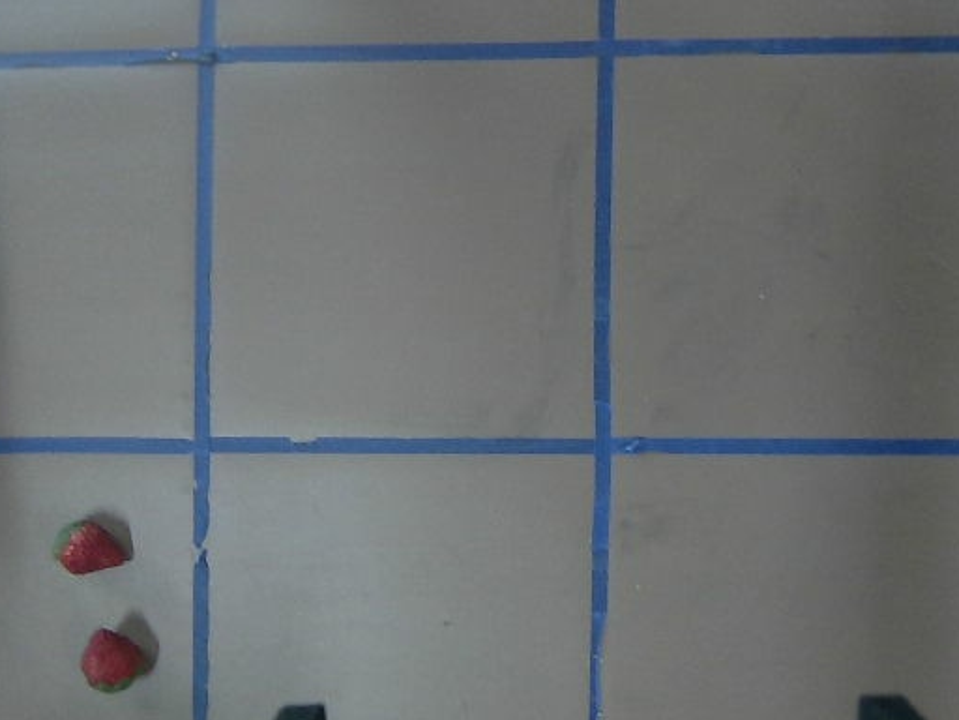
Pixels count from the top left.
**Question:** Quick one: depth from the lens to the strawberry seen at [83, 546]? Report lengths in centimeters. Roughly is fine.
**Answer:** 51 cm

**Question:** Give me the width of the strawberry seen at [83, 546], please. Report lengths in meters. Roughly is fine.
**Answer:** 0.03 m

